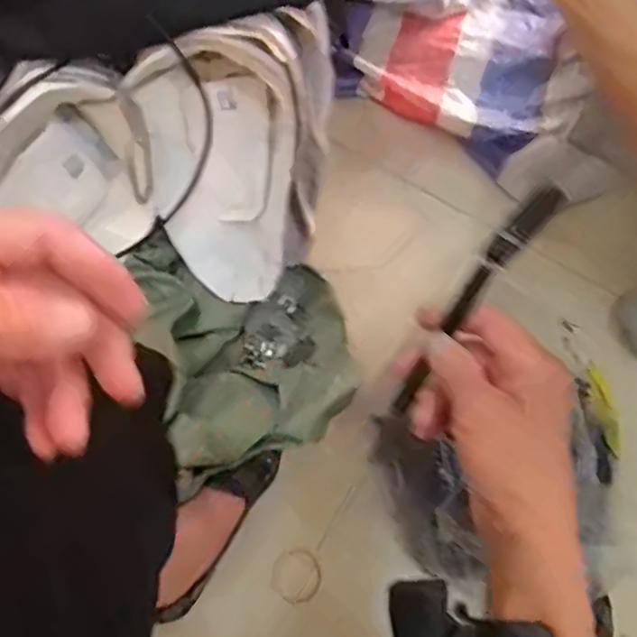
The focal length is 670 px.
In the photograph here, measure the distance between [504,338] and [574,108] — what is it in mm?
585

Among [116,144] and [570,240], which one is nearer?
[116,144]

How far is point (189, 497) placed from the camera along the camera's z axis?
636 millimetres

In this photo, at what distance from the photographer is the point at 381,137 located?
834mm

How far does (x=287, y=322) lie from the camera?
2.437 feet

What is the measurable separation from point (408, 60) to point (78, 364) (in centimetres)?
73.5

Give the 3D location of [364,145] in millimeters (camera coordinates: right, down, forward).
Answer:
(56, -212, 825)

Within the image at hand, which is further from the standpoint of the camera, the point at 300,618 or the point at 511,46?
the point at 511,46

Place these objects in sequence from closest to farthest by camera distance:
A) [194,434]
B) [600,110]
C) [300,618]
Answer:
1. [194,434]
2. [300,618]
3. [600,110]

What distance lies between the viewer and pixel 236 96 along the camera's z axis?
2.266ft

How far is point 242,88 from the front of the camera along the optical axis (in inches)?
27.12

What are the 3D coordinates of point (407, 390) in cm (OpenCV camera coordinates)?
(5.0, 4.0, 37.7)

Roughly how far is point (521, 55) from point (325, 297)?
0.41 m

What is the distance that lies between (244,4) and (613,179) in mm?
461

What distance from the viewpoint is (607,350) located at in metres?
0.79

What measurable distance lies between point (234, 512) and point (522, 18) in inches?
27.57

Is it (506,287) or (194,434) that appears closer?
(194,434)

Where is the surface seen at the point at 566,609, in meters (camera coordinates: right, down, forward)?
(0.106, 0.125, 0.289)

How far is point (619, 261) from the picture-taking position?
0.79 m

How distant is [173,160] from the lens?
727 mm

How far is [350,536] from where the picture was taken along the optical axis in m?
0.71

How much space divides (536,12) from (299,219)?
454 mm

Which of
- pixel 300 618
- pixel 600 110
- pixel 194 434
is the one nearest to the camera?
pixel 194 434
